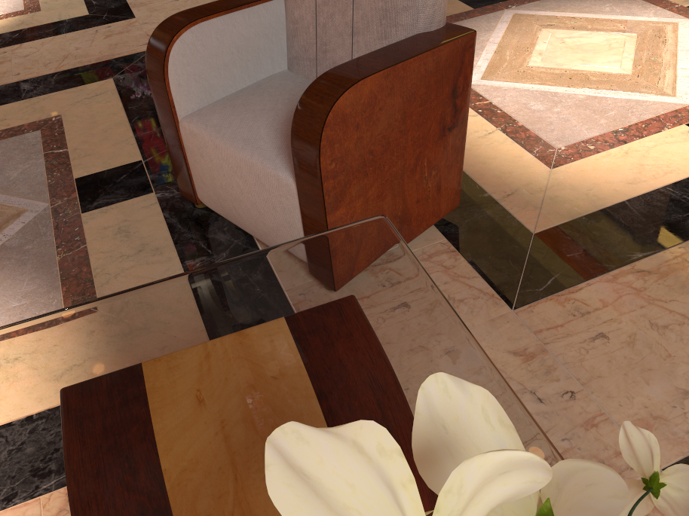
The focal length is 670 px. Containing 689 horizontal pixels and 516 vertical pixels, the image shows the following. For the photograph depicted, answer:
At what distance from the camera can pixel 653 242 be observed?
6.09 feet

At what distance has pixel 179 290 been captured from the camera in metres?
1.14

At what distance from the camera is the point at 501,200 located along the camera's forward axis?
206 cm

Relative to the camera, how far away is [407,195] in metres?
1.77

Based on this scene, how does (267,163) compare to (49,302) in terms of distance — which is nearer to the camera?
(267,163)

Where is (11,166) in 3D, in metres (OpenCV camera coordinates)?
(-1.24, -0.34, 2.48)

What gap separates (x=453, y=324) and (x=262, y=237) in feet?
3.12

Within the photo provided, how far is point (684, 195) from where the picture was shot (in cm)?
201

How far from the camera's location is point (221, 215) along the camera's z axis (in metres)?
2.02

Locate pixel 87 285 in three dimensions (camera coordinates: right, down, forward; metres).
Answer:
(-0.74, 0.08, 1.92)

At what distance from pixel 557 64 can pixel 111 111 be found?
186 cm

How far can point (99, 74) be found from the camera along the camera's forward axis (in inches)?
120

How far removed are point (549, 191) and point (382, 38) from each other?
74 centimetres

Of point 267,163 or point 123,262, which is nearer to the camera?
point 267,163

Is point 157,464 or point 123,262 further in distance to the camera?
point 123,262

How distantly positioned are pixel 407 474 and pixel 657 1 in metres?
3.49

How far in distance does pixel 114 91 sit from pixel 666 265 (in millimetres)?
2300

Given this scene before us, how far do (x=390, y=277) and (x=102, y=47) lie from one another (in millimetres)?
2755

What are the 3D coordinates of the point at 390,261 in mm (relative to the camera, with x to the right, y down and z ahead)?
(79, 6, 1147)

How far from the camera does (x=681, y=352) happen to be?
61.6 inches

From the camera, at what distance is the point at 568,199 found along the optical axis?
80.2 inches

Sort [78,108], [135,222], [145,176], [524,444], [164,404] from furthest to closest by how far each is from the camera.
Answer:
[78,108], [145,176], [135,222], [164,404], [524,444]

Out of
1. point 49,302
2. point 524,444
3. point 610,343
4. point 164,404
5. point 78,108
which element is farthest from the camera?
point 78,108
